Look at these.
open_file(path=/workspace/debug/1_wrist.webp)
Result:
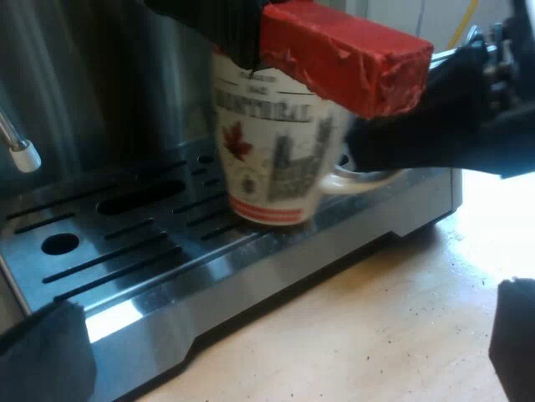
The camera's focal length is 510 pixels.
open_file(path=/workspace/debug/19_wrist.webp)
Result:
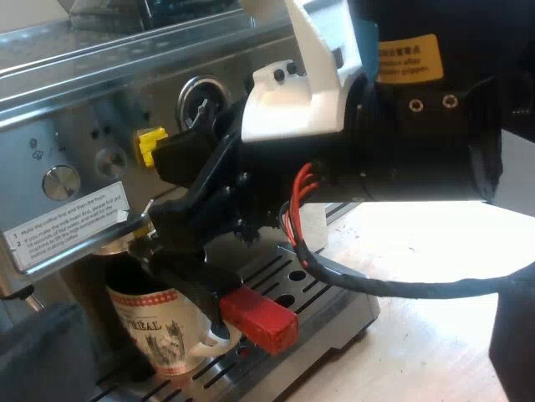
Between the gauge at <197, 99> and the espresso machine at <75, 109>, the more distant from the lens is the gauge.
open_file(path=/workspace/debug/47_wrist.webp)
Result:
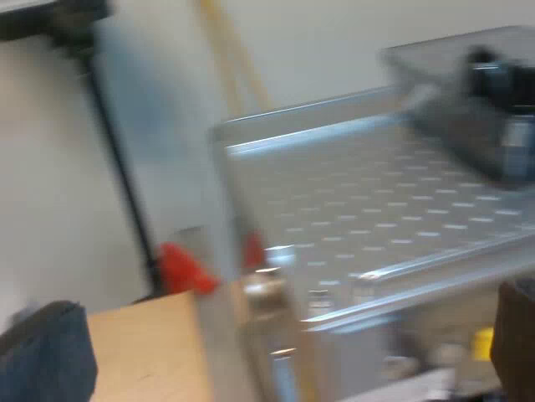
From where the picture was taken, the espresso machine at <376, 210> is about 32.8 cm away.
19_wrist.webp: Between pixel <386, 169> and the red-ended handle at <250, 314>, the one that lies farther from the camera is the red-ended handle at <250, 314>.
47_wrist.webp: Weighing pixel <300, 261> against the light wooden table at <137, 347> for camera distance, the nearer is pixel <300, 261>.
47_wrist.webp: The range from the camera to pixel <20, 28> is 69.1 cm.
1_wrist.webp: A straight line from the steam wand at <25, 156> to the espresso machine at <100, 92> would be 6.1 cm long.
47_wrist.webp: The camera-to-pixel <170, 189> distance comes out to 108.5 cm.
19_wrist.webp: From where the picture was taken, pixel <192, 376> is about 43.8 cm away.
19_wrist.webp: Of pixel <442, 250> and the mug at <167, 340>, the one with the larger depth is pixel <442, 250>.
